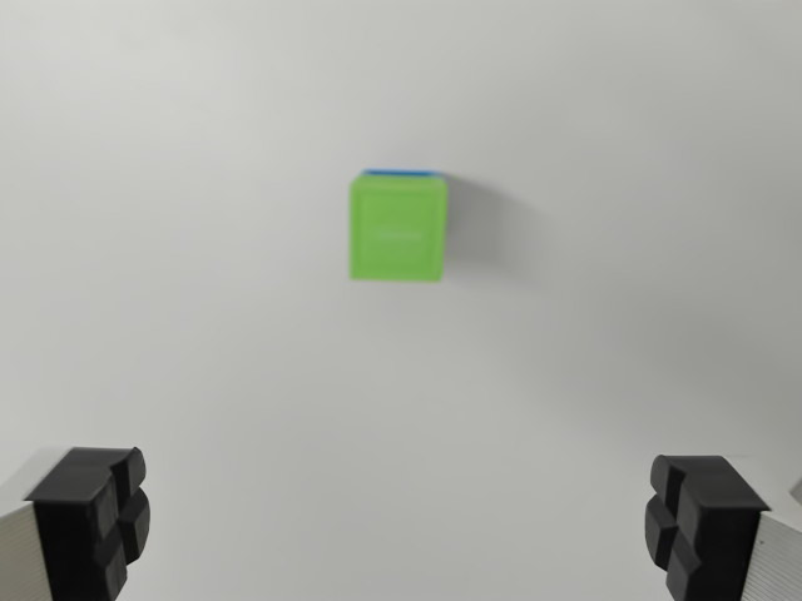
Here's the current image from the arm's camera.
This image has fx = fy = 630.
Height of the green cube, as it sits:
107 mm.
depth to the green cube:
353 mm.
